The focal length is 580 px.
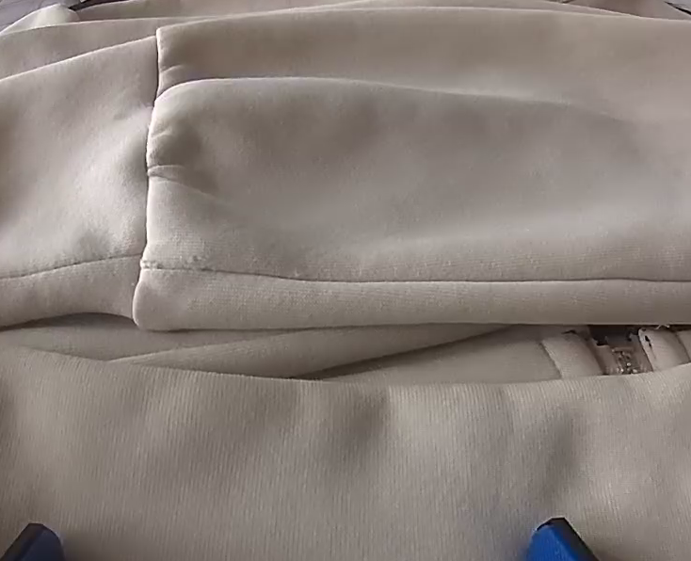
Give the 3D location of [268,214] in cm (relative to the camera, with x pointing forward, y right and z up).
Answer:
(14.6, -1.9, 1.7)

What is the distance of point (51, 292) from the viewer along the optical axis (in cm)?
12.8

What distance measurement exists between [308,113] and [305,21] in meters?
0.06

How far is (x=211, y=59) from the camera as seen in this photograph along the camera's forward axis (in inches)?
7.44

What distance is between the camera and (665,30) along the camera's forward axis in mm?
226

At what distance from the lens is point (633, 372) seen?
13.4 cm

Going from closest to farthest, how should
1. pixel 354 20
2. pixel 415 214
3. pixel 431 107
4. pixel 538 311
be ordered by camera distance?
pixel 538 311, pixel 415 214, pixel 431 107, pixel 354 20

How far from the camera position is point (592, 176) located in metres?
0.18

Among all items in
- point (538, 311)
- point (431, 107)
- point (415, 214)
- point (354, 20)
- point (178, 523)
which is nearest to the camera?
point (178, 523)

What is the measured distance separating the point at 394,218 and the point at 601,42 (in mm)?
151

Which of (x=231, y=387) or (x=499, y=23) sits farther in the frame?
(x=499, y=23)

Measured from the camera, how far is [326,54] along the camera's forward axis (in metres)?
0.20

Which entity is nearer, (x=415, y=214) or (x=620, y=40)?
(x=415, y=214)

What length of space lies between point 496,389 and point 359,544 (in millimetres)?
46

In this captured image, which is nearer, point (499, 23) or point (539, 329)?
point (539, 329)

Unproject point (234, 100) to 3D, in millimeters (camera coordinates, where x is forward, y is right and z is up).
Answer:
(165, -32, 55)

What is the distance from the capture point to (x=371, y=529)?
107mm

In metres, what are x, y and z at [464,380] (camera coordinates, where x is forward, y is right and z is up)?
(0.130, 0.028, -0.022)

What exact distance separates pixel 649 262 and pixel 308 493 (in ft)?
0.34

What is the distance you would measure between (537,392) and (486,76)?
13.3 cm

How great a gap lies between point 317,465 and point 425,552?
29 mm

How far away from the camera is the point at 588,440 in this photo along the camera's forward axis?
4.64 inches

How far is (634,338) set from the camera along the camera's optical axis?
0.464 feet
